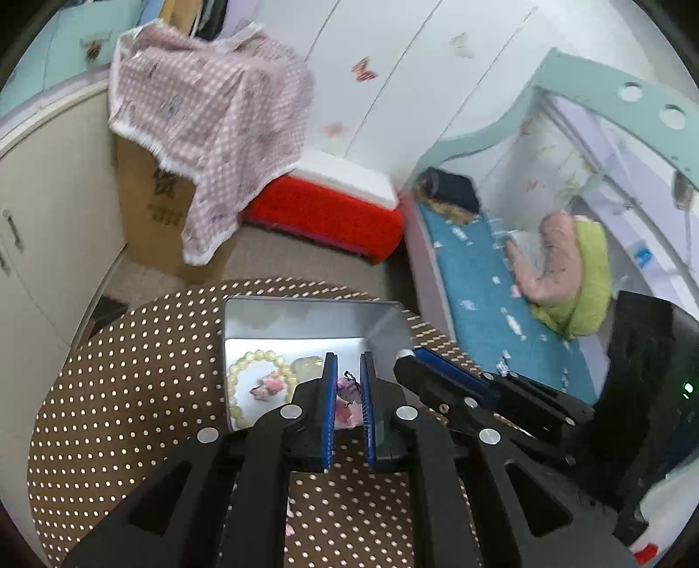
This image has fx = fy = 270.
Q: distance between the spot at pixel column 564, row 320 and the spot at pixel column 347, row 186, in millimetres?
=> Looks like 1297 mm.
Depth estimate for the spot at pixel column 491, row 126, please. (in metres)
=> Looks like 1.126 m.
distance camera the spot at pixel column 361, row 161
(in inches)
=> Its depth is about 54.3 in.
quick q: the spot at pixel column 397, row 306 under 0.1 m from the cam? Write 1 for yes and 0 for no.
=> 0
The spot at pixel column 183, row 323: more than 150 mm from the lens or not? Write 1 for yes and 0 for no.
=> 1
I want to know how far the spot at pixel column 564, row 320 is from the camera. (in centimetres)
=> Somewhere near 108.0 cm.
